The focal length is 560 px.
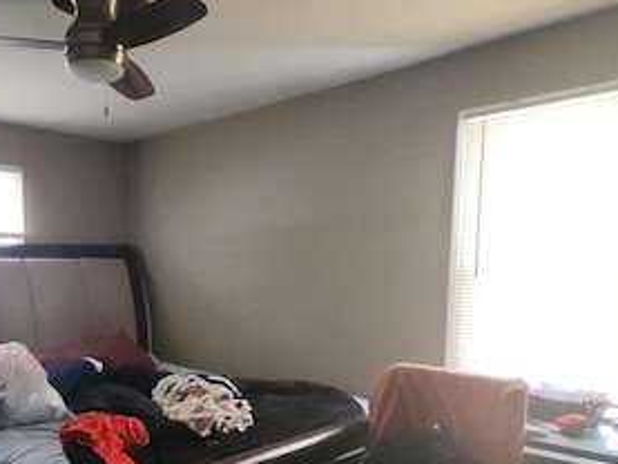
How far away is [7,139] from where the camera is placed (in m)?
3.73

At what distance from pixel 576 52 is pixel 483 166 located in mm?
547

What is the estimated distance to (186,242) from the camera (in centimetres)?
425

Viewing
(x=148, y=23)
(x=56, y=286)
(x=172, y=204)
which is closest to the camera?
(x=148, y=23)

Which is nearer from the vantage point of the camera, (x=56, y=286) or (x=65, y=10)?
(x=65, y=10)

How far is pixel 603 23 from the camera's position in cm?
292

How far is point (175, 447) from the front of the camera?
2.01 meters

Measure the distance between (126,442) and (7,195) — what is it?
2611mm

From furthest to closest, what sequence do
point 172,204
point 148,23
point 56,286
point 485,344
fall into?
point 172,204
point 56,286
point 485,344
point 148,23

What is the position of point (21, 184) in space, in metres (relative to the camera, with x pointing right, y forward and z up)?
(-2.09, 3.80, 0.37)

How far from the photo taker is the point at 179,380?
2.57 metres

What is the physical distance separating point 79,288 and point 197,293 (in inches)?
35.1

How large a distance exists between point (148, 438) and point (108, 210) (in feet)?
9.45

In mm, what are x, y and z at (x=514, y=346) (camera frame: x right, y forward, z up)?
(929, 3017, -592)

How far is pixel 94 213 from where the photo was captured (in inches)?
172

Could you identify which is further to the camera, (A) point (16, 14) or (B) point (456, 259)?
(B) point (456, 259)

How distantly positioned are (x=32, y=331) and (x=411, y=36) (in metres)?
2.70

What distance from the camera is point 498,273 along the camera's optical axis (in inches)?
121

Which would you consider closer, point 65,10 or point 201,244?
point 65,10

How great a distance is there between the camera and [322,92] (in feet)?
12.1

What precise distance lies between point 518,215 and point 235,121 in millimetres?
1919

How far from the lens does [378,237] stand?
134 inches

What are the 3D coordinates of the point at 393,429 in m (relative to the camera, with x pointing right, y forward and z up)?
(0.34, 2.48, -0.86)
